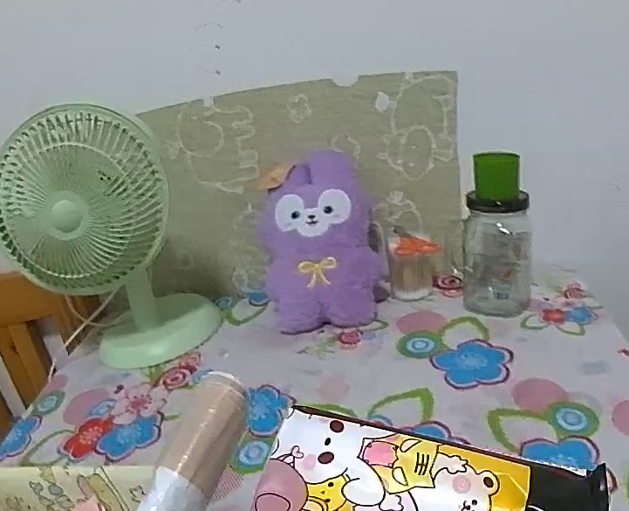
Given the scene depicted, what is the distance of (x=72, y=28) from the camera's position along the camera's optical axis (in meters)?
0.67

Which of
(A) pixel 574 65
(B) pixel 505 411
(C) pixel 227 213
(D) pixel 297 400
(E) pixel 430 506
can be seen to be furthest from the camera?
(C) pixel 227 213

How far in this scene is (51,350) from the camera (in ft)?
2.78

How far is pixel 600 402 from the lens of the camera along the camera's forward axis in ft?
1.38

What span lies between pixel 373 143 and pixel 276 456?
24.39 inches

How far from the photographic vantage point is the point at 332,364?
0.55 meters

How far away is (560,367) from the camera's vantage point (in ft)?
1.58

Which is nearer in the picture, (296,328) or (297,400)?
(297,400)

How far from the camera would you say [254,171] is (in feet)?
2.38

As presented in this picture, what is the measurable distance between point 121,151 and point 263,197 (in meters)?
0.25

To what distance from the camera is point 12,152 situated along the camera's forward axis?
50.3 centimetres

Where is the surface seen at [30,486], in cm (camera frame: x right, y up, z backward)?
(-20.4, -14.1, -31.1)

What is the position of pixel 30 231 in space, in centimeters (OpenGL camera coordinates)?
(-30.8, 4.3, -52.6)

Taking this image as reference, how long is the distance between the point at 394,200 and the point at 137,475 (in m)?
0.52

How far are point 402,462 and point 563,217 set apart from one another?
676mm

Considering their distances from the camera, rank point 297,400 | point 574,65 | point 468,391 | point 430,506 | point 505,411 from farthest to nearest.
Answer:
point 574,65 > point 297,400 > point 468,391 > point 505,411 > point 430,506

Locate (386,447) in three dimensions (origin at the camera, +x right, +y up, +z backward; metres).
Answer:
(0.015, -0.040, -0.105)

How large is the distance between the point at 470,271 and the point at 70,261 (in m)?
0.45

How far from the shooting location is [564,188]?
67.6 centimetres

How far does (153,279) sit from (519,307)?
20.56 inches

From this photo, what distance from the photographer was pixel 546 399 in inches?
17.26

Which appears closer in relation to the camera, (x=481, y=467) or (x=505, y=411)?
(x=481, y=467)
